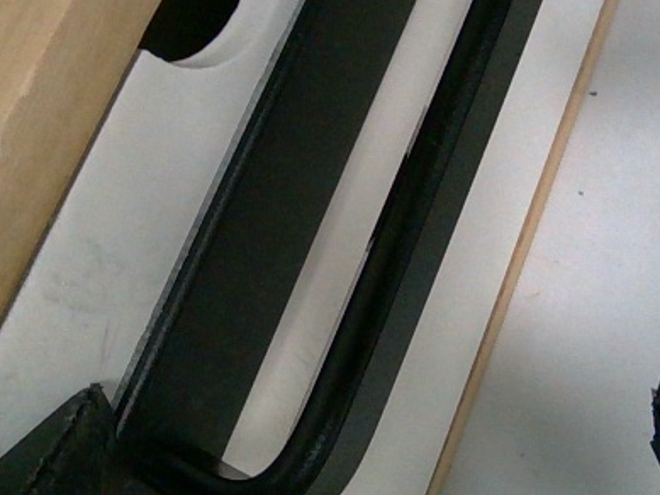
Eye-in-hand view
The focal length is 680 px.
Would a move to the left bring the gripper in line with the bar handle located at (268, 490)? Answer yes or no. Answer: Yes
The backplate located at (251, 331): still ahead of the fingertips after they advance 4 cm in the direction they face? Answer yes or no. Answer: No
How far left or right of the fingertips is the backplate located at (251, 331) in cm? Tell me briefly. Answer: Estimate: 1.7 cm left.
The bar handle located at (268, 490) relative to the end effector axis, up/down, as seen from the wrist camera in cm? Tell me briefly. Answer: 0.9 cm down in the wrist view.
